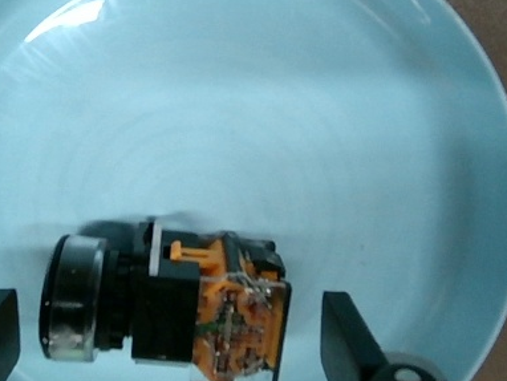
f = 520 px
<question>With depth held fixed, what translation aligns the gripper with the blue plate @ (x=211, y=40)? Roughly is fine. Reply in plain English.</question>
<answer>In the plane at right angles to the fingers, the tool must move to align with the blue plate by 1 centimetre to the right and 9 centimetres up.</answer>
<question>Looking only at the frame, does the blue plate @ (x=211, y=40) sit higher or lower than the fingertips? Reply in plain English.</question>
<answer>In the frame, the blue plate @ (x=211, y=40) appears higher than the fingertips.</answer>
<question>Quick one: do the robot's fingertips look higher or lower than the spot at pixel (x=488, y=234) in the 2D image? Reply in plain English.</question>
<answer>The robot's fingertips are lower in the 2D image.</answer>
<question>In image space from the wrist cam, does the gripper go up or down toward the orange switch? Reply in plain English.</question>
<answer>In the camera picture, the jaws need to travel toward the orange switch by going up.</answer>
